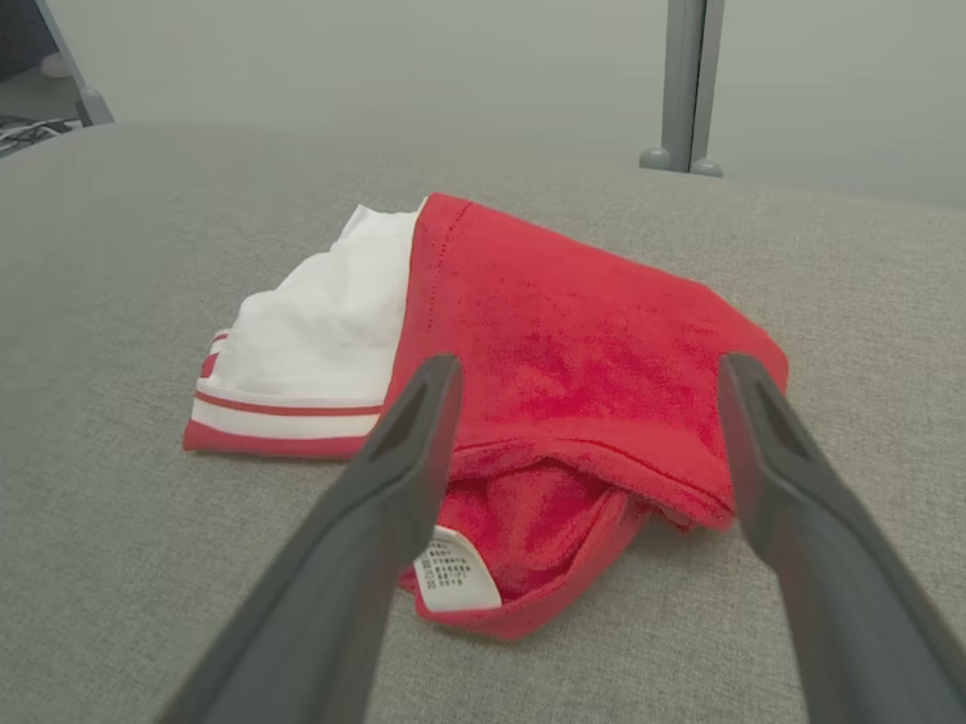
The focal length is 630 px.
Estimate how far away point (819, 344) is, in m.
0.300
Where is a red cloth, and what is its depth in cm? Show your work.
Pixel: (585, 335)
Opposite edges: (483, 632), (618, 256)
Apparent size = √((618 − 483)² + (632 − 256)²) = 400 px
Real size ≈ 13.8 cm
Distance from the camera = focal length × real size ÷ apparent size = 630 × 13.8 ÷ 400 = 21.7 cm
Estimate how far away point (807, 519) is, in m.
0.074
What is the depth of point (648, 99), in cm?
74.3
